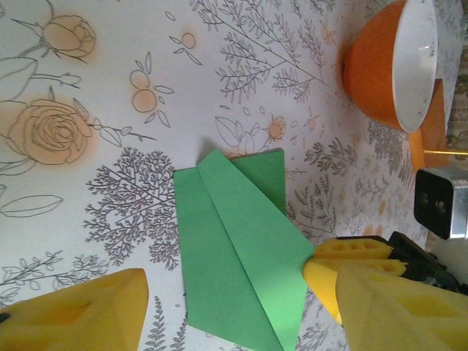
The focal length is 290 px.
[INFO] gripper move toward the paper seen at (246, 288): right 5mm; down 92mm; forward 81mm
